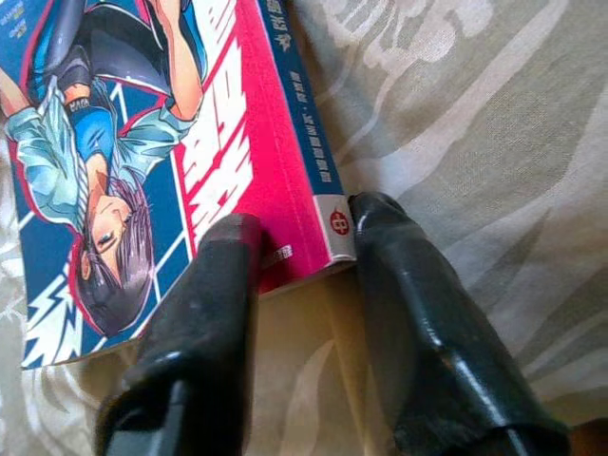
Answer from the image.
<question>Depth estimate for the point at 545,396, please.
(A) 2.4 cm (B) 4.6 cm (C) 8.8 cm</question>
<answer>C</answer>
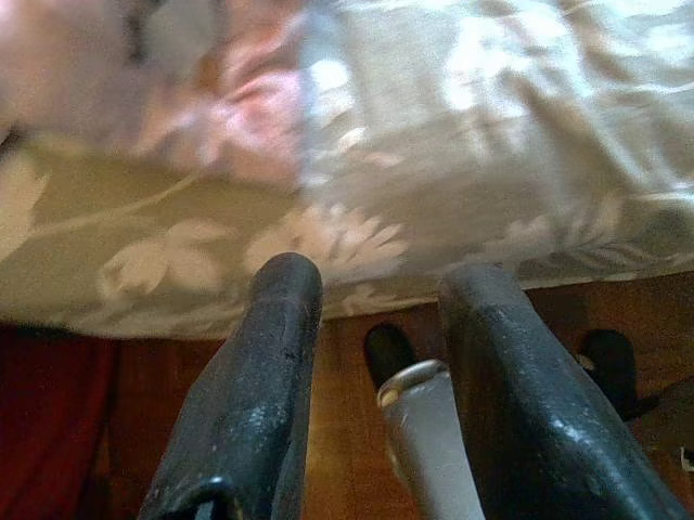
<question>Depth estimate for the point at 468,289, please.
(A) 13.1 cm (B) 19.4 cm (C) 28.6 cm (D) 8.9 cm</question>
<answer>D</answer>
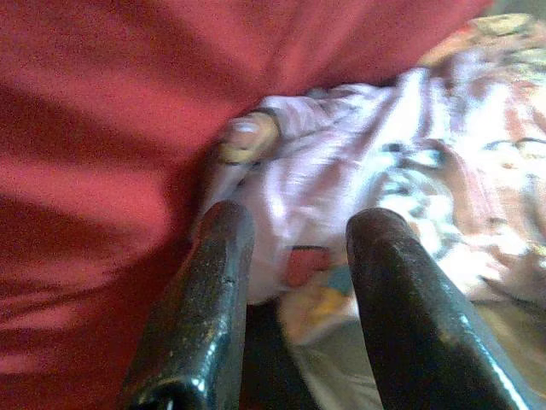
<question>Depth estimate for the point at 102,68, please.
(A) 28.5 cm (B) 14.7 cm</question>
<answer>B</answer>
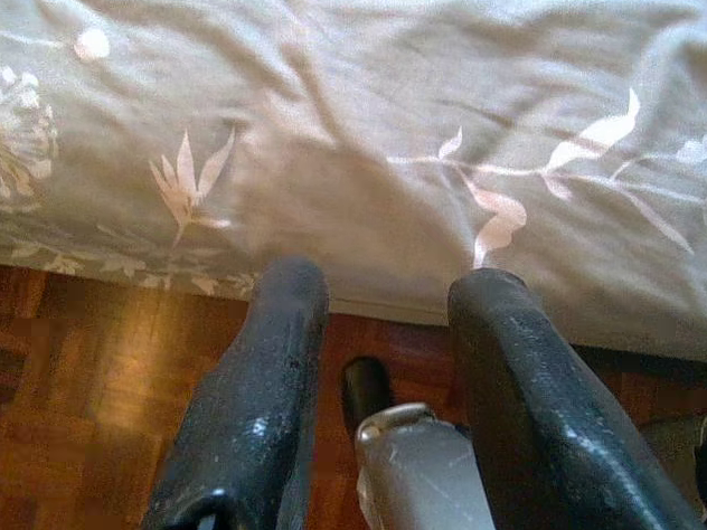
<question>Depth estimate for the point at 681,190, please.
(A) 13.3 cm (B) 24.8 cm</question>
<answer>B</answer>
